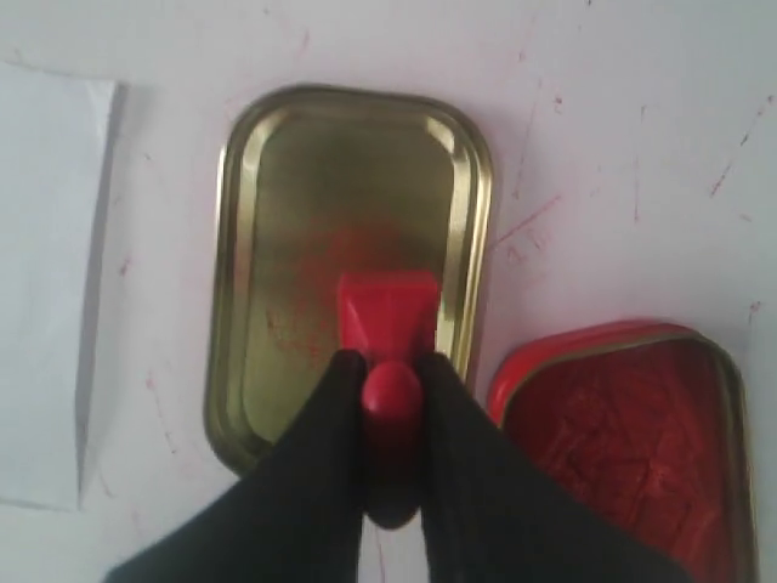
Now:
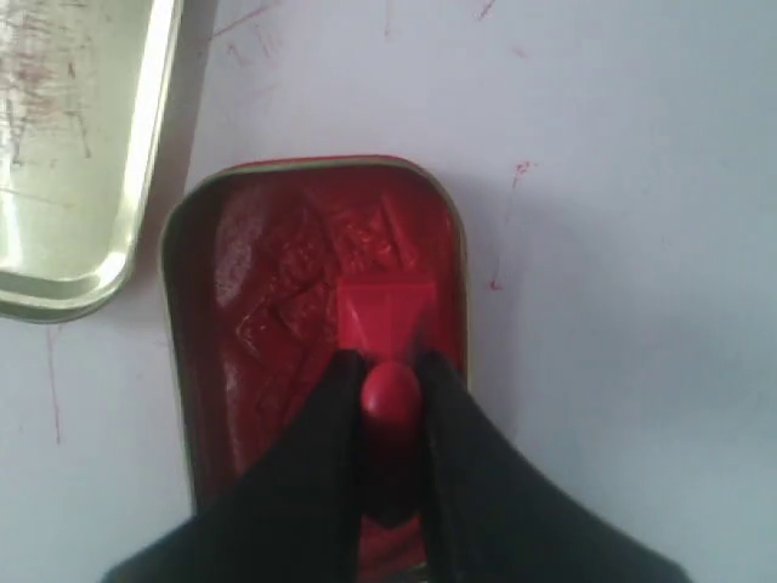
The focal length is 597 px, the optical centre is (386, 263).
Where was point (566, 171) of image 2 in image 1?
out of view
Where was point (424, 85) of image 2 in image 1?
[670, 254]
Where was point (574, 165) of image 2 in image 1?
out of view
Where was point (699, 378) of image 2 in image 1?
out of view
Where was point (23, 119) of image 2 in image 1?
hidden
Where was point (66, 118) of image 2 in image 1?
hidden
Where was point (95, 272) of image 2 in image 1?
hidden
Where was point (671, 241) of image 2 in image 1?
out of view
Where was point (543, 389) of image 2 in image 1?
out of view
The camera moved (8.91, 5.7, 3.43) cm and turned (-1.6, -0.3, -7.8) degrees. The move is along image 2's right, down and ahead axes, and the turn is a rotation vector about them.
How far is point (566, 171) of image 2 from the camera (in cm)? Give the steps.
Match in image 1: out of view, so can't triangulate
Estimated depth ≈ 18.2 cm
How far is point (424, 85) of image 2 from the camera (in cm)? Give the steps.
Match in image 1: (670, 254)
Lens distortion: small
Without the rotation = (670, 254) rotated by (1.6, 0.3, 7.8) degrees = (674, 276)
Parallax in x = 674 - 424 = 250 px
Pixels from centre = 674 - 386 = 288 px
Depth = (focal length · move right - pixels from centre · move ahead) / parallax = (597 · 8.91 - 288 · 3.43) / 250 = (5319.27 - 987.84) / 250 = 4331.43 / 250 = 17.3 cm
